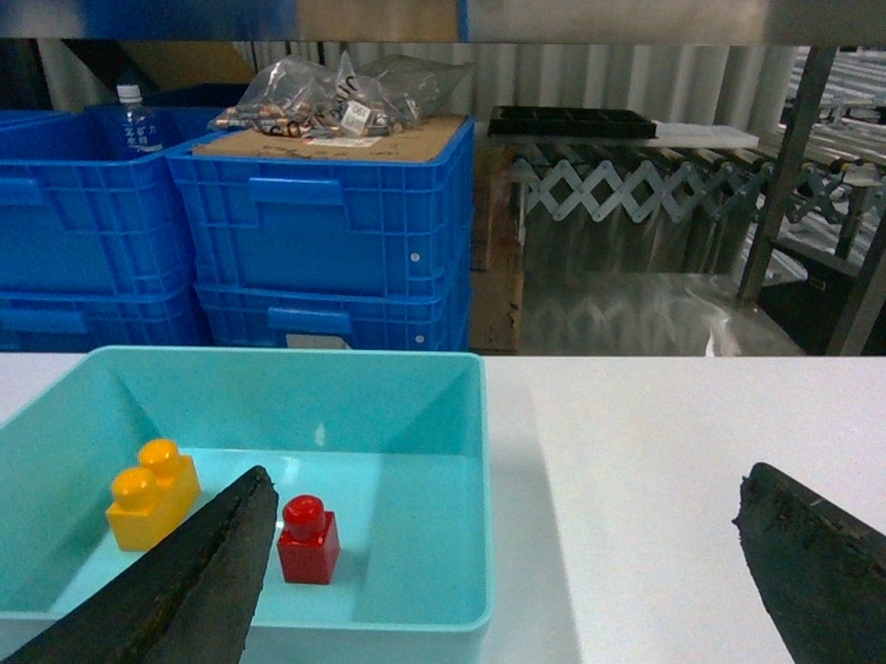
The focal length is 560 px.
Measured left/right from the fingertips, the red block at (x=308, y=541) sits 10 cm left.
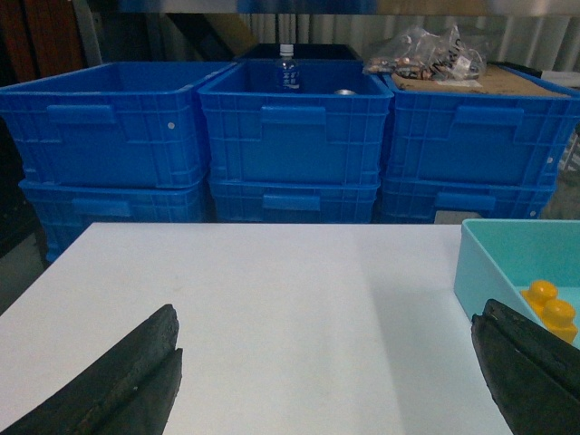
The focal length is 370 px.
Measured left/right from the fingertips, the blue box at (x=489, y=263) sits 19 cm right.
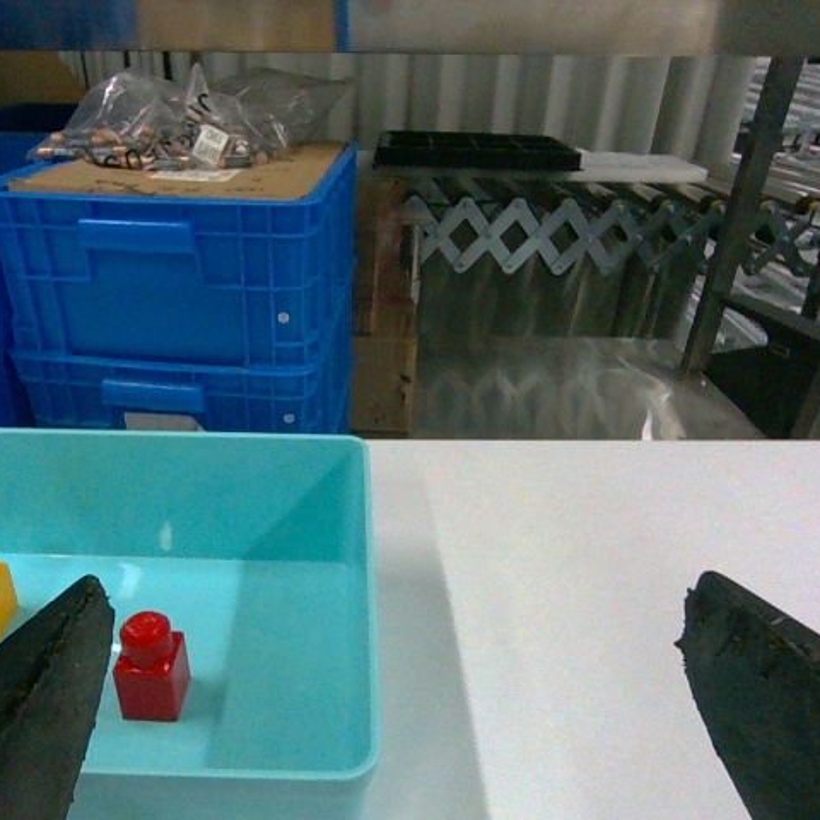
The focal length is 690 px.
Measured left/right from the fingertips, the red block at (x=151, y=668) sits 10 cm left.
